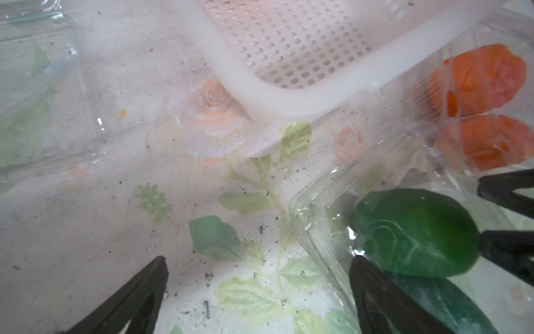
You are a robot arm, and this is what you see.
Operator: Gripper pointing at the container @ 293,54 with under 2 inches of offset from its axis? Return a boolean.
Robot: False
Operator: If I'm looking through this camera, how far away is the container @ 293,54 (inches)? Just the number.
Robot: 8.1
